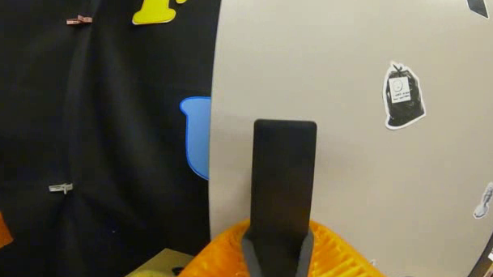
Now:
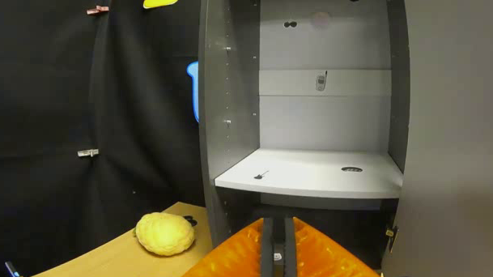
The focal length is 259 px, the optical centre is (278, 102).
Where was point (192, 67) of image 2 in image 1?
[188, 102]
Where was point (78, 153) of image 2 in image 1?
[50, 188]
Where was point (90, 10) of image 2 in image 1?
[70, 20]
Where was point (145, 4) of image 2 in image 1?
[135, 19]
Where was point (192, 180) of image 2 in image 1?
[181, 227]
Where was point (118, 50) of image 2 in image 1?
[99, 71]
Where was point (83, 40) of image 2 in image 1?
[59, 56]
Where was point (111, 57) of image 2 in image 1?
[90, 78]
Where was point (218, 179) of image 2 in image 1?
hidden
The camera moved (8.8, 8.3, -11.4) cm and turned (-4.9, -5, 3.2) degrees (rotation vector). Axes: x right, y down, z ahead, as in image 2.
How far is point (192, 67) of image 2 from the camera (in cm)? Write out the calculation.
Match in image 1: (188, 102)
Lens distortion: too large to triangulate
Depth by eye ≈ 82.1 cm
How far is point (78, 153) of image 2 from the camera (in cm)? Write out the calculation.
Match in image 1: (50, 188)
Lens distortion: too large to triangulate
Depth by eye ≈ 77.2 cm
